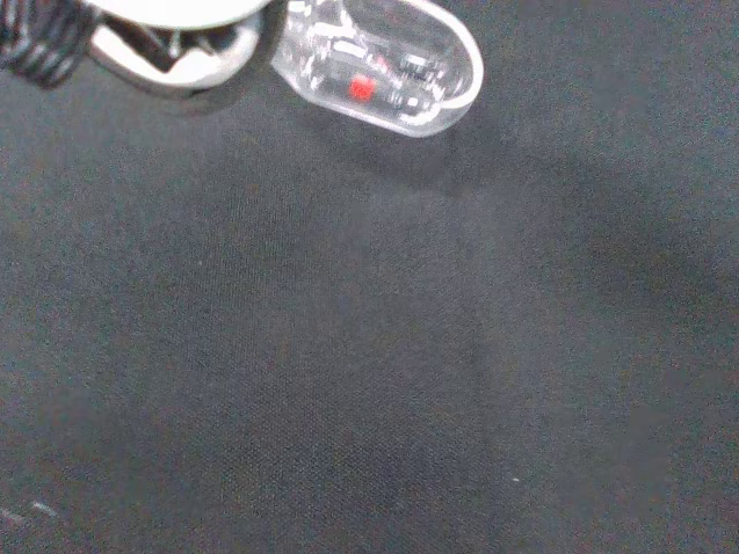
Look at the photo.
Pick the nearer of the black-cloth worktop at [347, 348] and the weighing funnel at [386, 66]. The black-cloth worktop.
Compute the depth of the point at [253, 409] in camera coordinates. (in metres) Approximately 0.173 m.
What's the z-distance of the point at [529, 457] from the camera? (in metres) Approximately 0.176 m.
